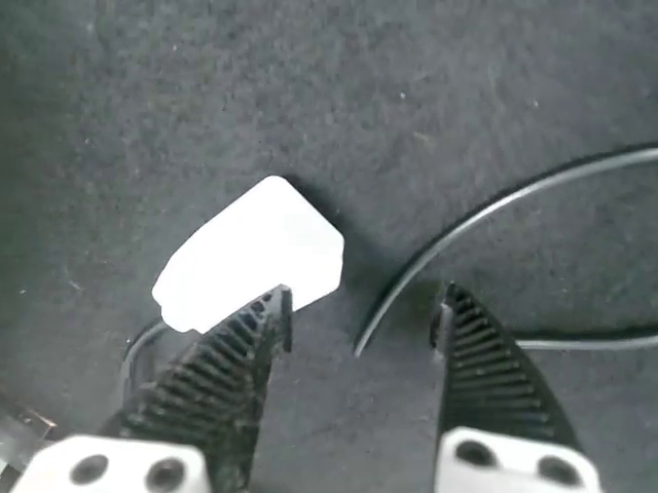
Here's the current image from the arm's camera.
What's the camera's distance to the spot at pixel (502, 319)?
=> 14.2cm
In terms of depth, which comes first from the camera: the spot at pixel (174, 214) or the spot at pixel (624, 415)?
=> The spot at pixel (174, 214)
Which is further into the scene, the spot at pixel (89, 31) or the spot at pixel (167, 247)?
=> The spot at pixel (167, 247)
